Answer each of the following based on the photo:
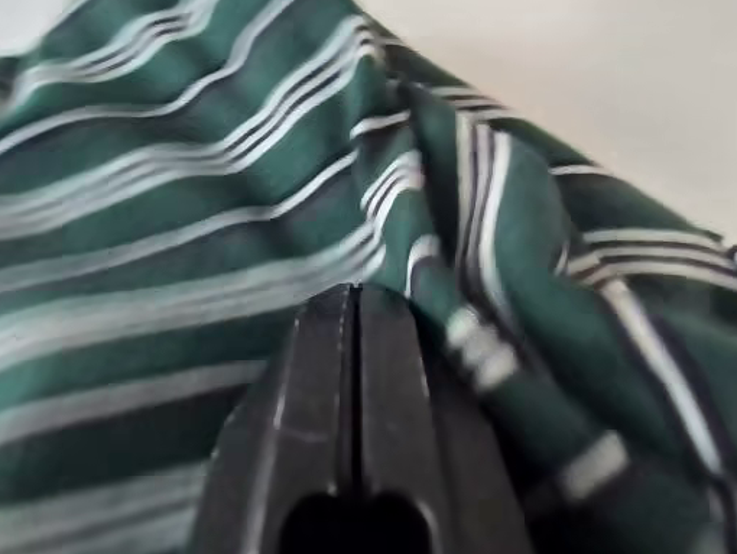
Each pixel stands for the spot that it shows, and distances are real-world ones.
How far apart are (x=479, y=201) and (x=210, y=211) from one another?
6.2cm

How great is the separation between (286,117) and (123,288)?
5.9 cm

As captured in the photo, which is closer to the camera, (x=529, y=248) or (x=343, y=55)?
(x=529, y=248)

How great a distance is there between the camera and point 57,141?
113 millimetres

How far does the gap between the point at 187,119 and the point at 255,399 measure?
0.095 meters

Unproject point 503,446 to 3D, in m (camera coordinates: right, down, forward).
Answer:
(0.021, 0.026, 0.069)

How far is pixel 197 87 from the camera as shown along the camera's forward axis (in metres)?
0.128

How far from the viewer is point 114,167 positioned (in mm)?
108

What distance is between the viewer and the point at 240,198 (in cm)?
10.8

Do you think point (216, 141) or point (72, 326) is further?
point (216, 141)

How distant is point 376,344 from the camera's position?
6.6cm

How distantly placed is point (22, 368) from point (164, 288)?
0.029 meters

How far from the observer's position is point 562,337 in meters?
0.078

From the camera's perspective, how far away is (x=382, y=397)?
0.061m

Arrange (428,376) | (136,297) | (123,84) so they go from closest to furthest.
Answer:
(428,376), (136,297), (123,84)

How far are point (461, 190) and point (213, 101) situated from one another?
7.8 centimetres

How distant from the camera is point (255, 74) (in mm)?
125

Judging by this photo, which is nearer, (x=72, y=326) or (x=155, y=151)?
(x=72, y=326)

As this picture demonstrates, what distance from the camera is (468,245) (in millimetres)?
89

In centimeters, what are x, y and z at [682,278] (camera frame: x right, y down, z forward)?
(6.5, 0.0, 9.5)

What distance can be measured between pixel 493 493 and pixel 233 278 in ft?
0.217

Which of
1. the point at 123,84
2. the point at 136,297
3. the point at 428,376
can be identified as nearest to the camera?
the point at 428,376

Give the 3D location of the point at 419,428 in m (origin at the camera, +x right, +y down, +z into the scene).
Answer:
(0.007, 0.020, 0.058)
